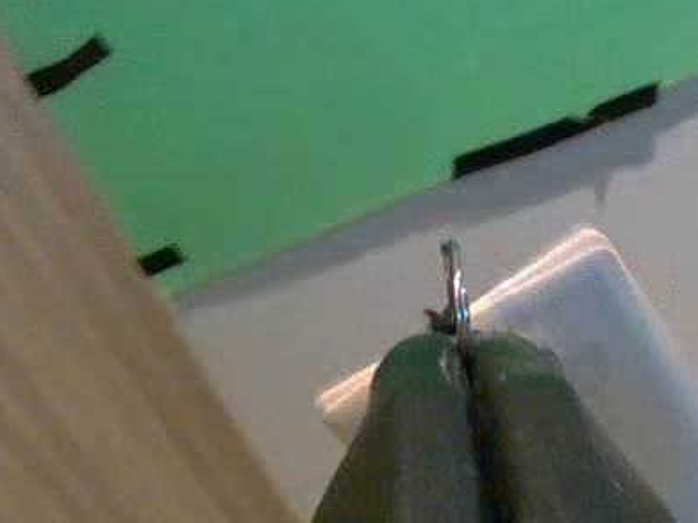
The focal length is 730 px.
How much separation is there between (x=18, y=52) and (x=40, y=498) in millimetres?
578

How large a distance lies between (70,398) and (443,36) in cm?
58.5

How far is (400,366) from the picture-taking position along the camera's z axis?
0.271 ft

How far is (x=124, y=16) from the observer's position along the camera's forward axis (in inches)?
21.11

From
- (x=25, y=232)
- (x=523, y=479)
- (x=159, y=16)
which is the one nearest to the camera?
(x=523, y=479)

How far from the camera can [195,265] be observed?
637mm

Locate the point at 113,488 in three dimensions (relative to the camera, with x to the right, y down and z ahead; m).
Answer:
(-0.285, 0.276, 0.896)

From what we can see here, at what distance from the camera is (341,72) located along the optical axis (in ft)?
1.823

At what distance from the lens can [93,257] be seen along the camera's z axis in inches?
30.26

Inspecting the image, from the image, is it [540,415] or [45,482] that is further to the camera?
[45,482]

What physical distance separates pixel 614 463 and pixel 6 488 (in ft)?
3.185

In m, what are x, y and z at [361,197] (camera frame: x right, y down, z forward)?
(0.011, -0.052, 0.600)

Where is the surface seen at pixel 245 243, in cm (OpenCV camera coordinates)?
(-8.6, -1.4, 62.1)

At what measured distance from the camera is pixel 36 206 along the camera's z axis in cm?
74.2

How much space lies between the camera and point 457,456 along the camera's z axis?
66 millimetres

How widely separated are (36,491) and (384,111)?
0.654 m

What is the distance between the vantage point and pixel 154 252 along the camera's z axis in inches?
25.22

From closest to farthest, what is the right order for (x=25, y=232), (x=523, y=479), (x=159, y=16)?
(x=523, y=479) < (x=159, y=16) < (x=25, y=232)

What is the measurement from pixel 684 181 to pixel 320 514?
614 mm

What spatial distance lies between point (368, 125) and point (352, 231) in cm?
9.2

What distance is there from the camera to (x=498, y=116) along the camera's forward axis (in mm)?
572

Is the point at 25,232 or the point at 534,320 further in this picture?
the point at 25,232

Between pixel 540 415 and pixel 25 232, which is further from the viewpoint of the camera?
pixel 25 232
